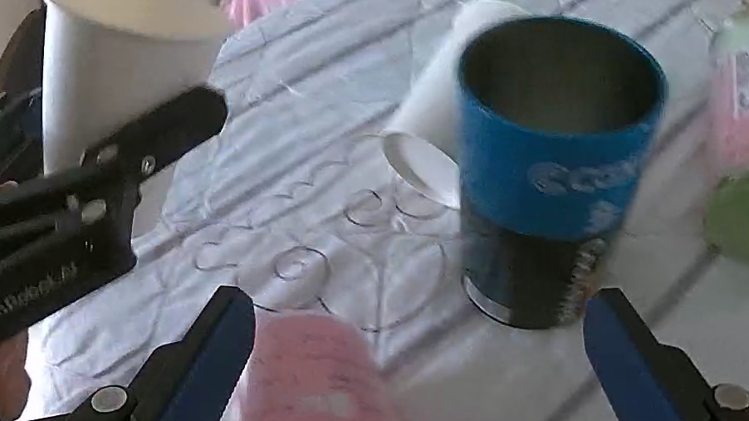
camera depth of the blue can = 6.8 in
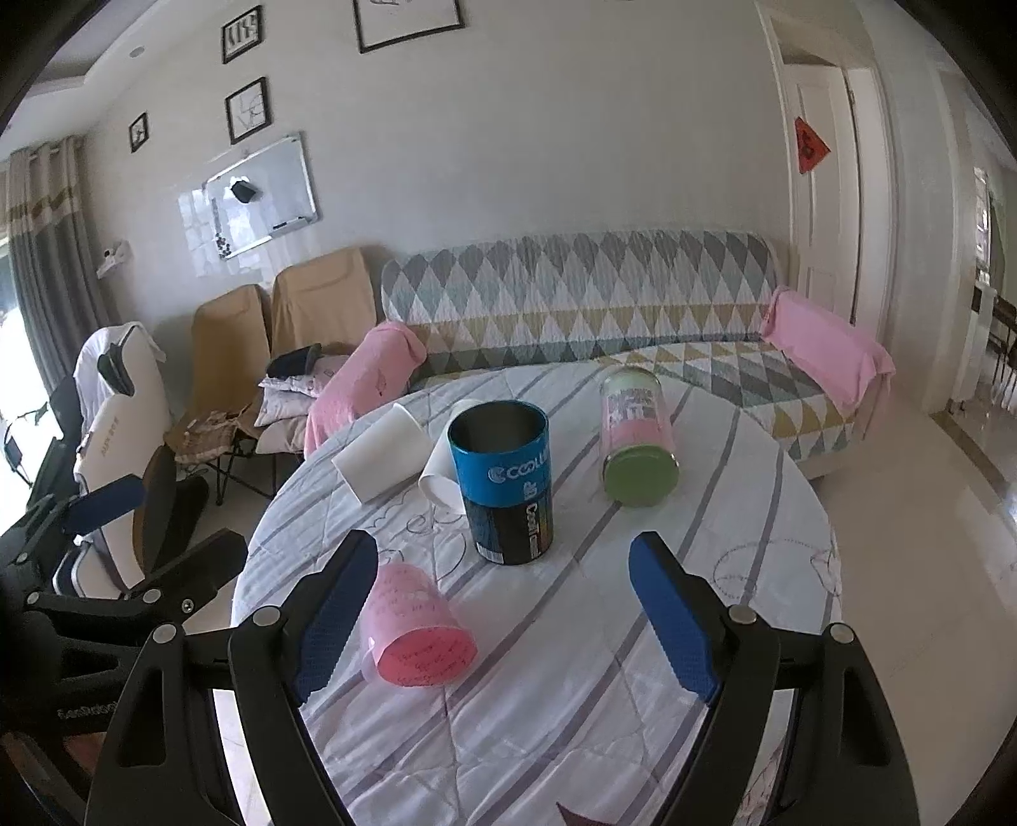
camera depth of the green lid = 11.6 in
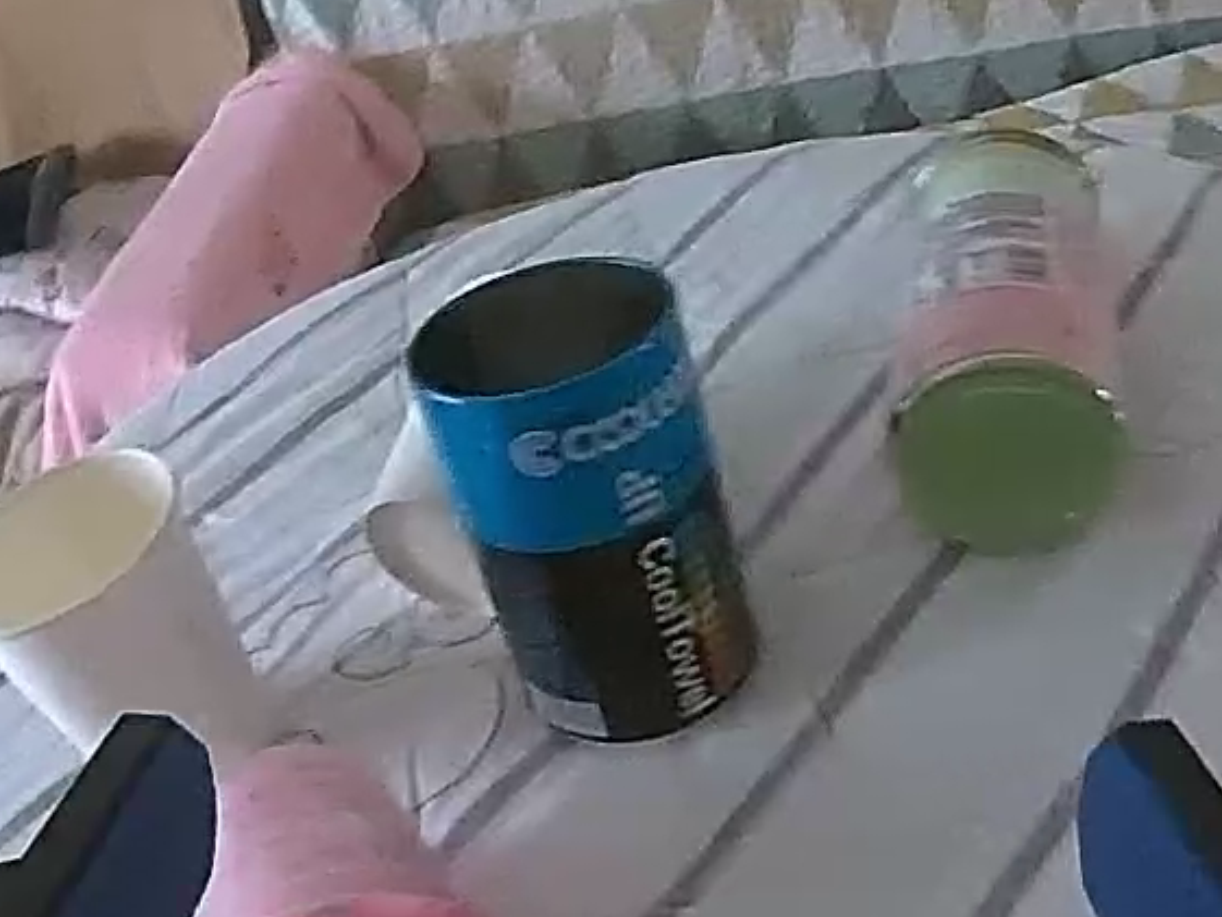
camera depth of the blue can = 11.2 in
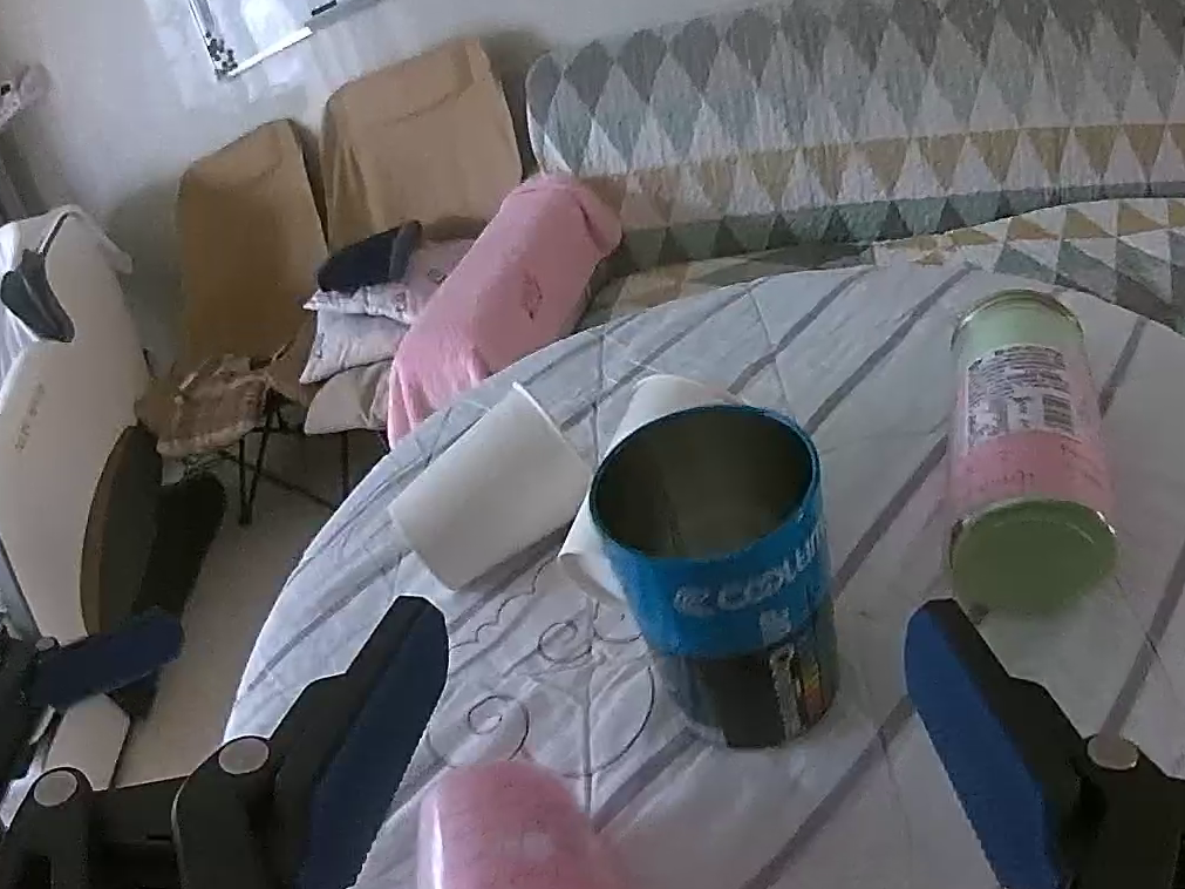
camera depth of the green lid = 8.9 in
